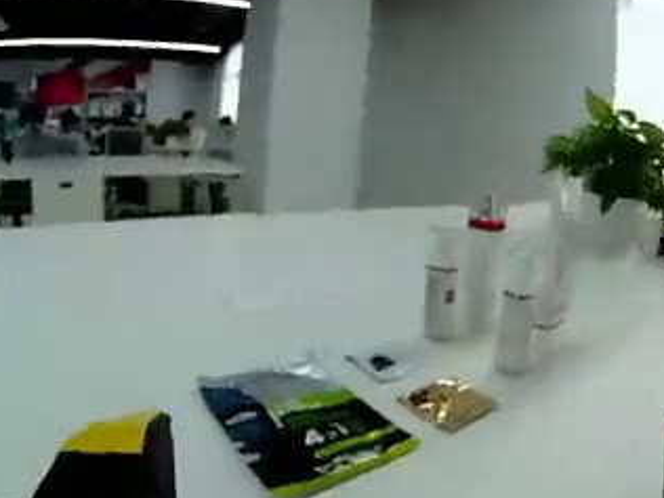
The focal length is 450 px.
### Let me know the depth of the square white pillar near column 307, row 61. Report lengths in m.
~2.66 metres.

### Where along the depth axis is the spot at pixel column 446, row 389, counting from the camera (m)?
~0.36 metres.

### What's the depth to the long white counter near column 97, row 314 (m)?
~0.46 metres.

